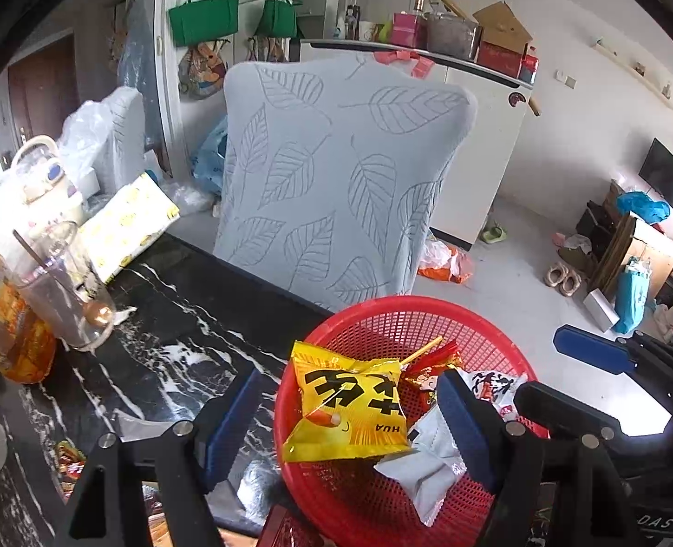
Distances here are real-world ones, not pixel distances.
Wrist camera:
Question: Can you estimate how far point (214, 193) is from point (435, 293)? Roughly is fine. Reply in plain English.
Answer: A straight line from point (435, 293) to point (214, 193) would be 1.3 metres long.

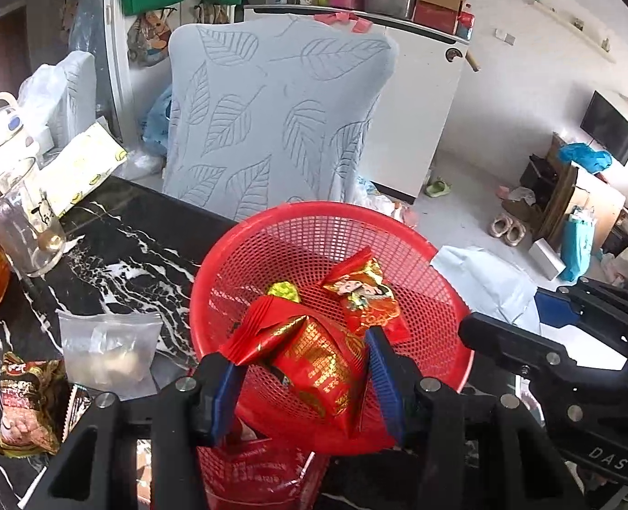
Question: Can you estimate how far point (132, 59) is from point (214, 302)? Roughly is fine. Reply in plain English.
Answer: A straight line from point (214, 302) to point (132, 59) would be 2.0 metres long.

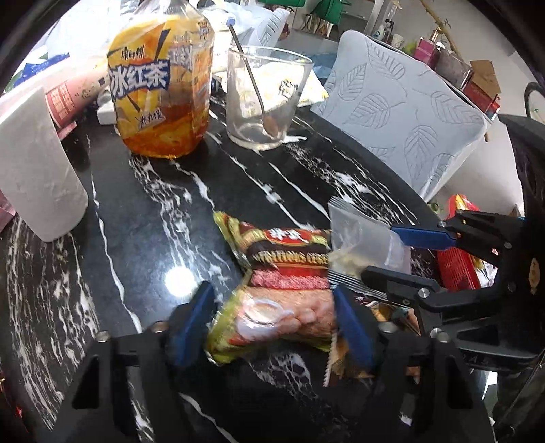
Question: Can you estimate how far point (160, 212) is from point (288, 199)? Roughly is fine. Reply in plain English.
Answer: A straight line from point (288, 199) to point (160, 212) would be 0.1 metres long.

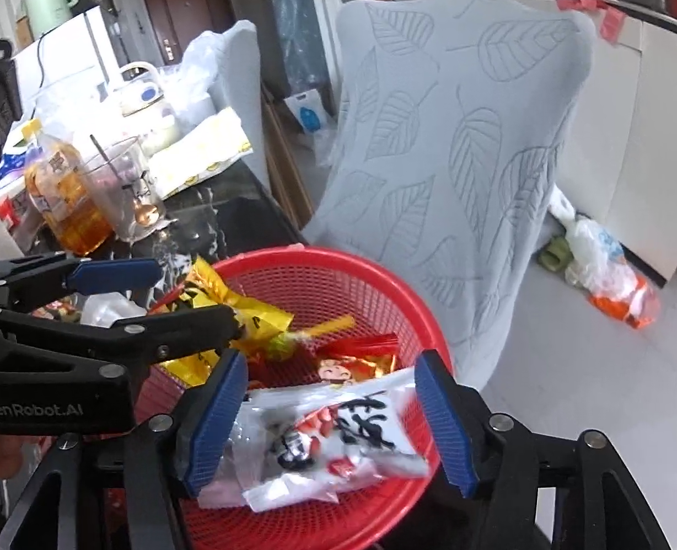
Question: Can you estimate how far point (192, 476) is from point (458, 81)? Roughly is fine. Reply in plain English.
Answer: A straight line from point (458, 81) to point (192, 476) would be 0.5 metres long.

